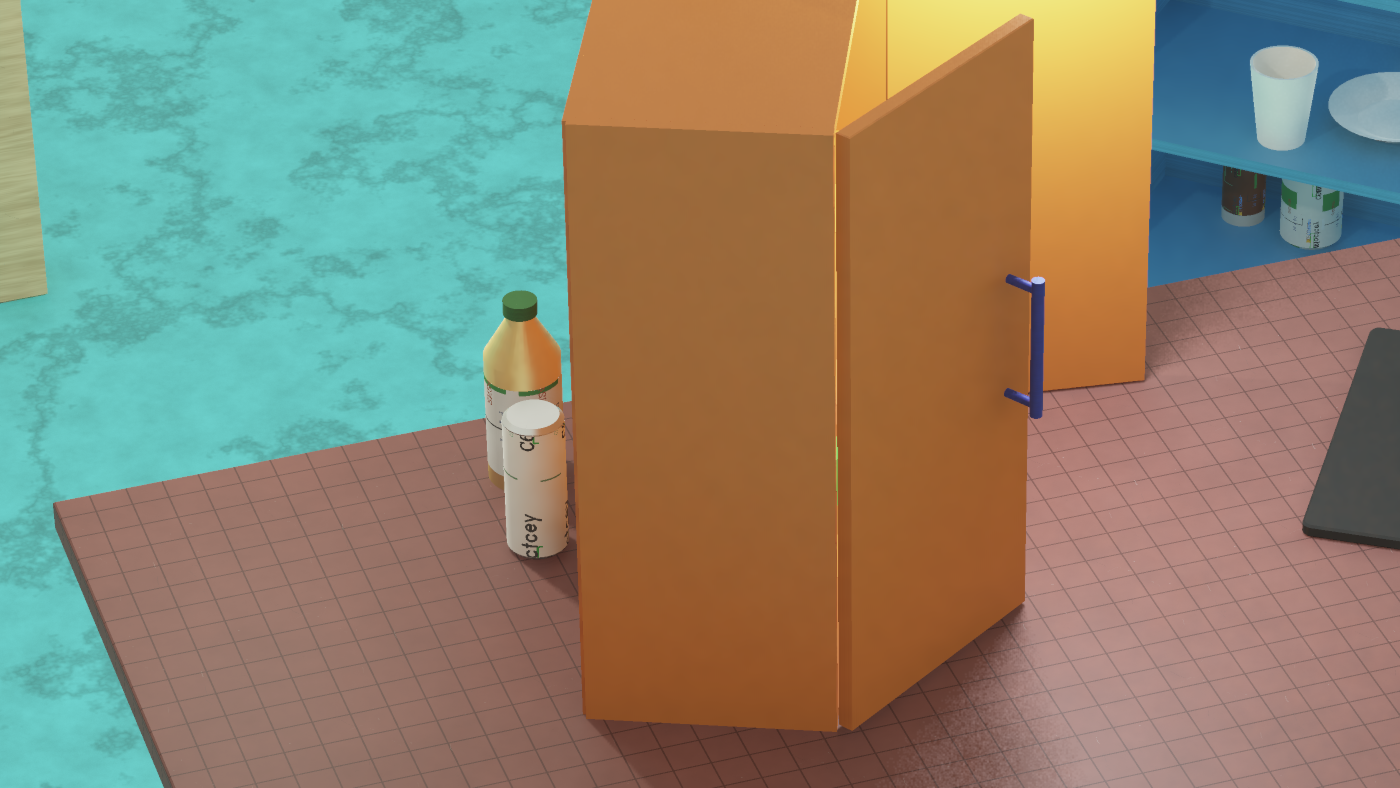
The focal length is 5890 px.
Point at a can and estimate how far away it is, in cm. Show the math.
Pixel: (535, 479)
Edge pixels: (532, 400), (538, 558)
Size in the image = √((538 − 532)² + (558 − 400)²) = 158 px
True size ≈ 14.0 cm
Distance = focal length × true size / size in the image = 5890 × 14.0 / 158 = 521.9 cm
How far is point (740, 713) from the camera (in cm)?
480.9
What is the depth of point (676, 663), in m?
4.788
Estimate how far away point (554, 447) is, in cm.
495.9
